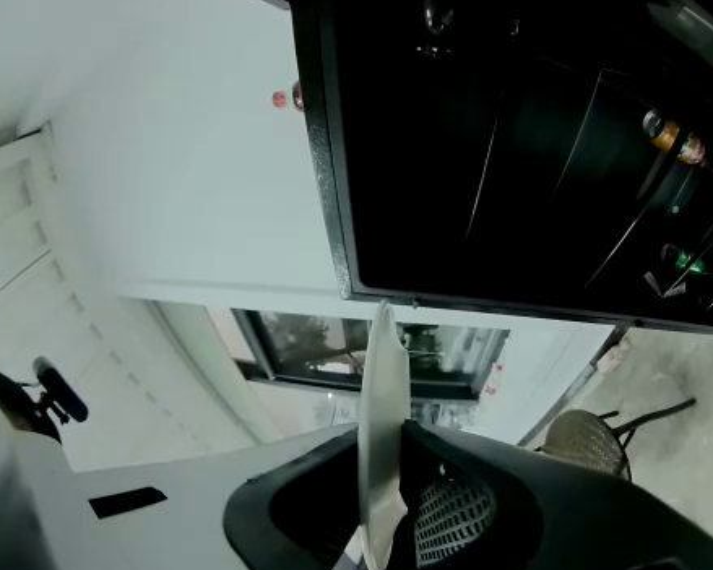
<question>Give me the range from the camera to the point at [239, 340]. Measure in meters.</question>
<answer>1.432 m</answer>
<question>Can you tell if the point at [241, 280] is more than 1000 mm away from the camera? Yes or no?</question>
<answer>no</answer>
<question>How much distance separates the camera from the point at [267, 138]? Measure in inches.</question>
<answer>19.3 in</answer>
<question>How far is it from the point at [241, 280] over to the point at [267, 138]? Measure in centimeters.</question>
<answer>47.8 cm</answer>
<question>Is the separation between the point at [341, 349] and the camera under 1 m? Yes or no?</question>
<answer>no</answer>
